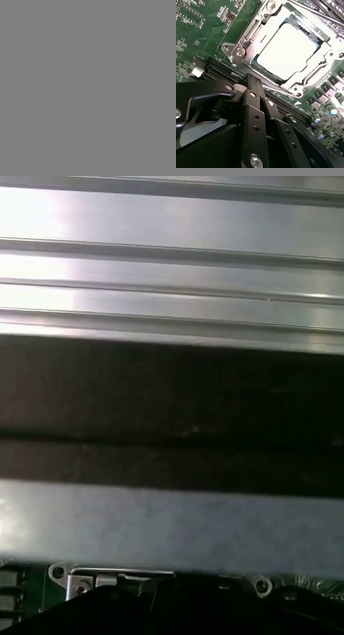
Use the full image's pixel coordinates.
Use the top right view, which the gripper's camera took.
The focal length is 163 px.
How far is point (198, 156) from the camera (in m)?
0.062
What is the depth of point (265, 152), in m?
0.070
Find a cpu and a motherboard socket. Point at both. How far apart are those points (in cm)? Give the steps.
Cpu: pixel (290, 50), depth ≈ 14.4 cm
Motherboard socket: pixel (243, 42), depth ≈ 14.5 cm
Difference across the image ≈ 4.2 cm
Depth difference = 14.5 - 14.4 = 0.1 cm
Distance = √(difference across the image² + depth difference²) = √(4.2² + 0.1²) = 4.2 cm
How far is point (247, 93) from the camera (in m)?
0.117
